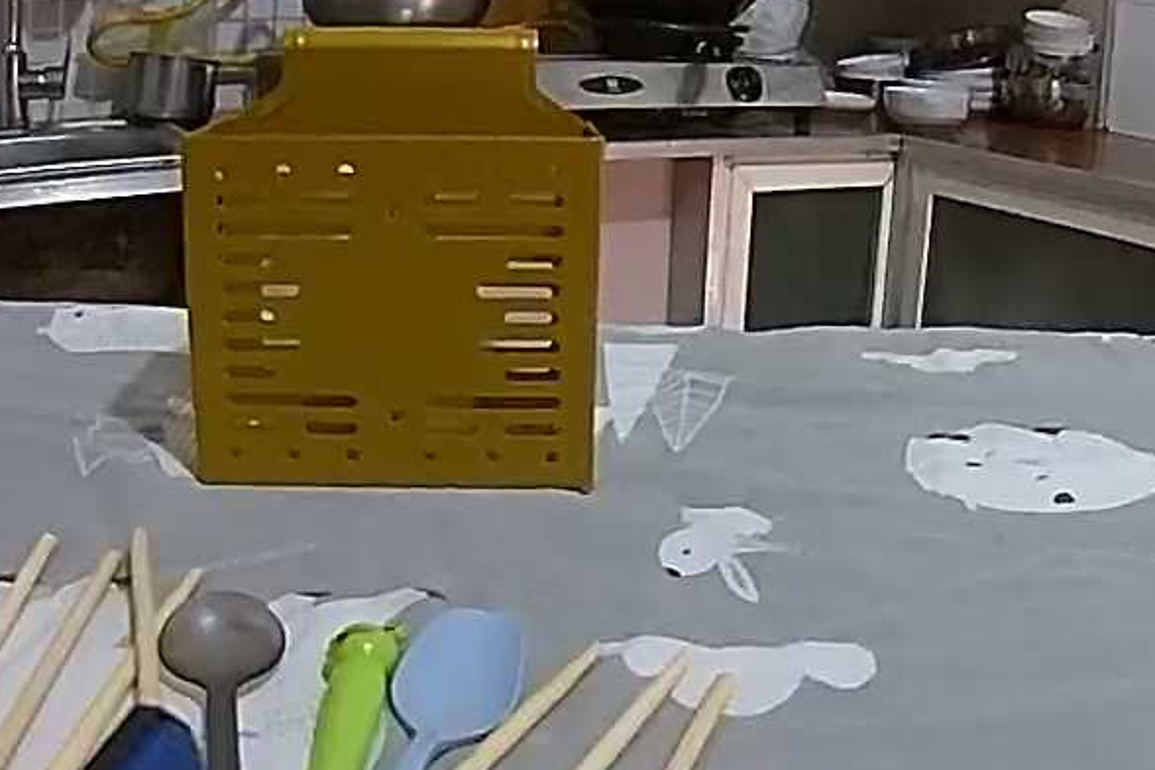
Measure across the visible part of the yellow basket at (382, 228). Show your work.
Actual size ≈ 15.1 cm
Edges: (188, 254), (598, 259)
Size in the image = √((598 - 188)² + (259 - 254)²) = 410 px
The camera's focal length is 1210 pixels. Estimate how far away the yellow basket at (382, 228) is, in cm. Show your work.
Distance = focal length × actual size / size in the image = 1210 × 15.1 / 410 = 44.6 cm
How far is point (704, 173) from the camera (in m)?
1.561
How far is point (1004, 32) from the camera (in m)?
2.189
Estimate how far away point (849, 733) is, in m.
0.307
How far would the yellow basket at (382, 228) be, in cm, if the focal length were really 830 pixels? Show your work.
Distance = focal length × actual size / size in the image = 830 × 15.1 / 410 = 30.6 cm
